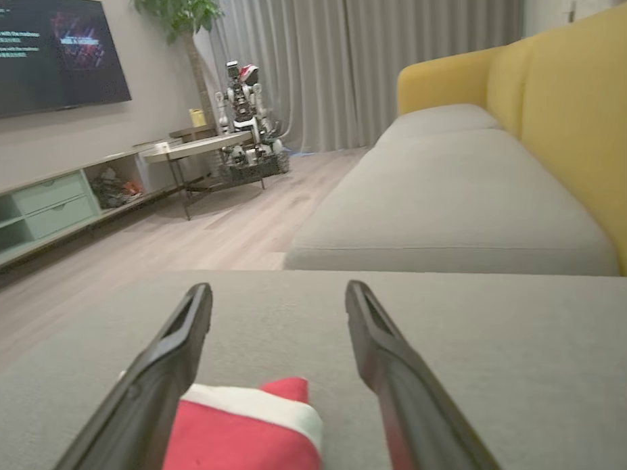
camera depth of the point at (517, 192): 0.69 metres.
further back: the point at (528, 324) or the point at (82, 55): The point at (82, 55).
the point at (110, 224)-to-point at (394, 67) depth gap: 0.72 metres.
the point at (115, 69) depth (from camera): 2.40 metres.
lens-to-point at (248, 135) distance: 2.26 metres.
the point at (528, 324) to the point at (248, 135) straight line: 2.18 metres.
